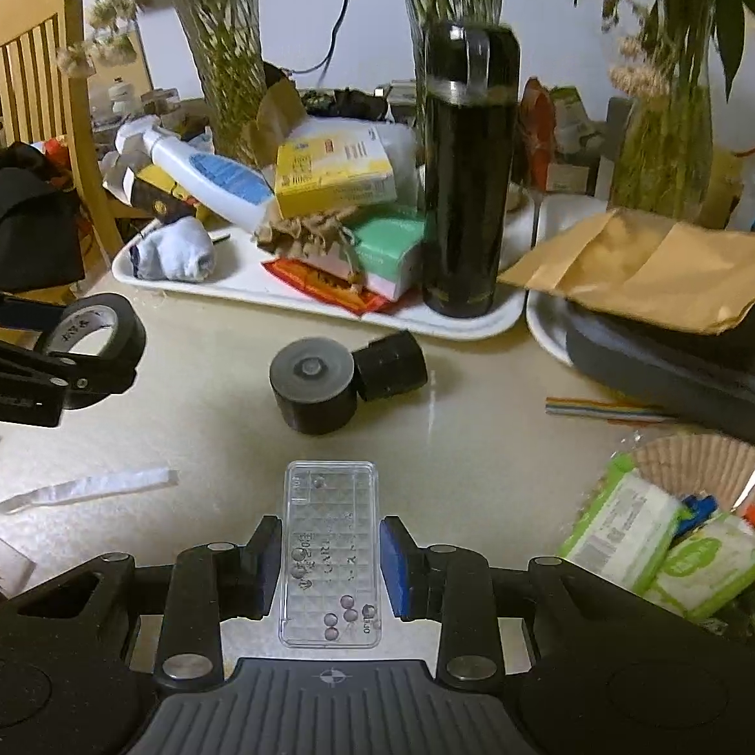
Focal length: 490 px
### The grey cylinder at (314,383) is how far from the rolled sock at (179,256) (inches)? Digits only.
9.0

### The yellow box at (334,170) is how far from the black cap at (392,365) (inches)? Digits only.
7.0

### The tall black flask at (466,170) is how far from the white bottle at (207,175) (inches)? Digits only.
11.7

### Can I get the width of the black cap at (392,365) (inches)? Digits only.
1.9

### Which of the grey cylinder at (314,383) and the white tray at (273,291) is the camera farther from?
white tray

